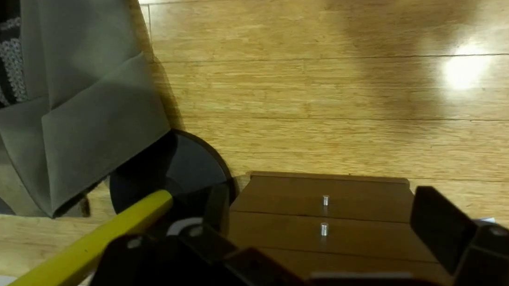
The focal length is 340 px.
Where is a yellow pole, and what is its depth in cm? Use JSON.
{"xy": [80, 252], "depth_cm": 56.7}
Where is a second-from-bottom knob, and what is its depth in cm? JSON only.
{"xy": [324, 229], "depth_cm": 52.1}
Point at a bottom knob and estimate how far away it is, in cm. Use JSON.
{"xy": [326, 200], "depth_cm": 63.9}
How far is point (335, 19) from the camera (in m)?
0.749
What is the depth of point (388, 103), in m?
0.768
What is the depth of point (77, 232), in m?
1.045
